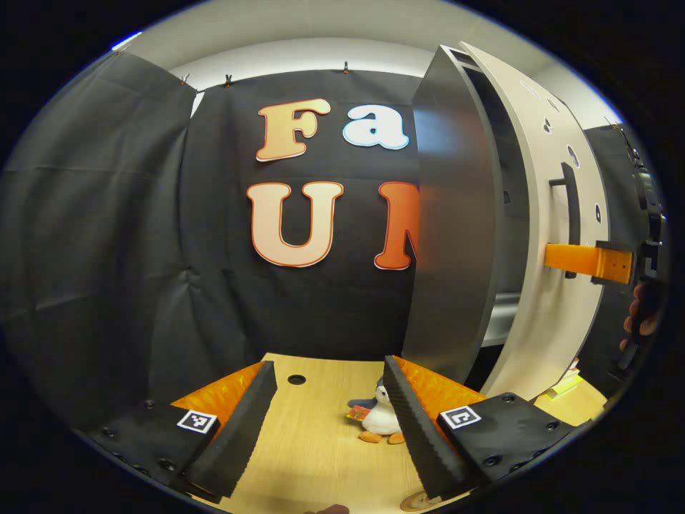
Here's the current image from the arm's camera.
Is a small penguin toy in the frame? True or false?
Answer: true
How far is the surface at (253, 272) from where the picture was taken in centimeters?
Answer: 75.8 centimeters
Between the cabinet seen at (454, 214) and the surface at (177, 347), what's the distance in centimeters? (Use "missing" if it's out of view.)
Answer: 93.7 centimeters
